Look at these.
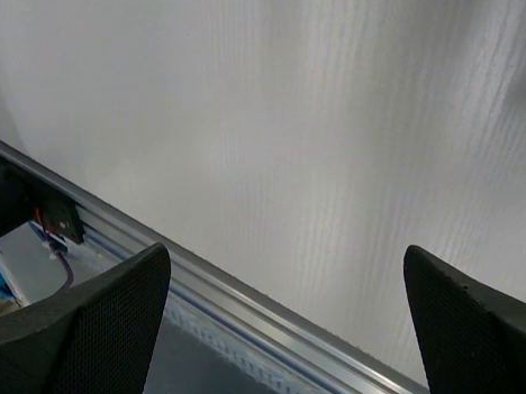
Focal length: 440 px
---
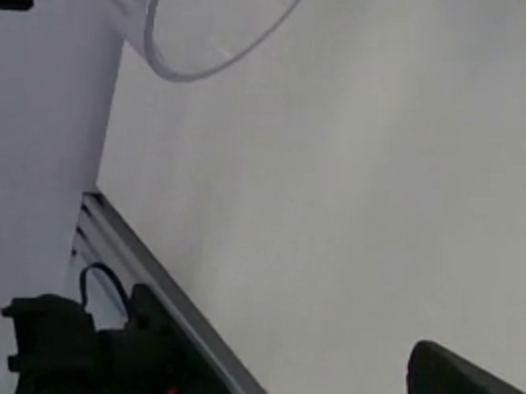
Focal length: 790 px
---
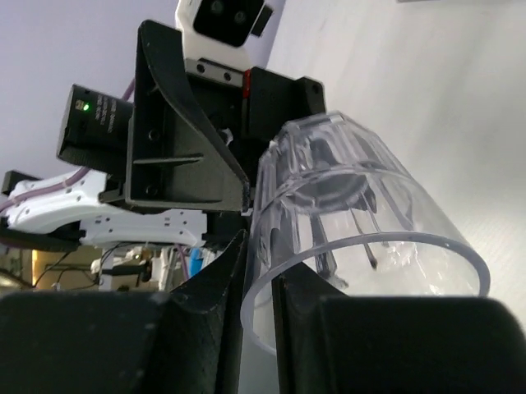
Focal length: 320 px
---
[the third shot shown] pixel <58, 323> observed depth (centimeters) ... 3.2
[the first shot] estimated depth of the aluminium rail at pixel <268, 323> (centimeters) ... 38.0
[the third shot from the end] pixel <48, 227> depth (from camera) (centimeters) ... 56.0
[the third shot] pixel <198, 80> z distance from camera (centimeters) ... 21.2
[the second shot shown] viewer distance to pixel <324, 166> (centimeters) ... 50.6
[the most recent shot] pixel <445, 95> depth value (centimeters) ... 33.2
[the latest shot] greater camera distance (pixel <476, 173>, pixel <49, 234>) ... pixel <49, 234>
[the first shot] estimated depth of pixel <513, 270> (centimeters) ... 20.4
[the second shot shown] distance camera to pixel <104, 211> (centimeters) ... 85.6
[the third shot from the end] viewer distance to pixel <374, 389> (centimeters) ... 33.5
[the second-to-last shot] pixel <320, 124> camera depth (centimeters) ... 51.4
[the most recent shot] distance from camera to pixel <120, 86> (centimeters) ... 70.0
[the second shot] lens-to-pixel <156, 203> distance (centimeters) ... 72.8
